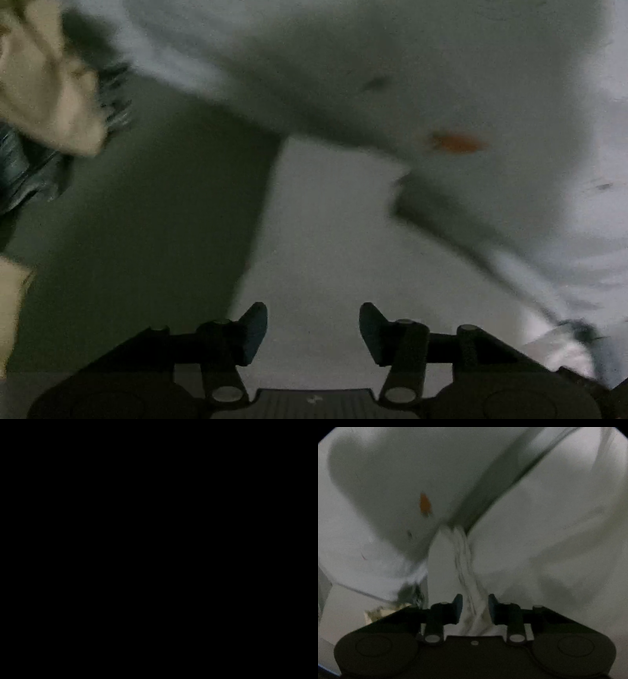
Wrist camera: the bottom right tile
From where the camera stands, is the spot at <373, 662> or the spot at <564, 624> closer? Use a full sentence.
When the spot at <373, 662> and the spot at <564, 624> are compared by distance to the camera, the closer is the spot at <373, 662>.

Need to know how much deeper the spot at <425, 489> is than the spot at <444, 461>. (in cm) Use a full sentence.
Measured from the camera, the spot at <425, 489> sits behind the spot at <444, 461> by 5.2 centimetres.

Tell me the distance from the viewpoint to the spot at <440, 460>. (in cm) Use a full sentence.
The distance from the camera to the spot at <440, 460> is 27.1 centimetres.

What's the camera depth reading for the spot at <432, 625>? (in cm) Use a full sentence.
The range from the camera to the spot at <432, 625> is 6.7 centimetres.

Between the spot at <564, 624> and the spot at <440, 460>, how far is it? (in cm) Use a full sentence.
The spot at <440, 460> and the spot at <564, 624> are 37.0 centimetres apart.

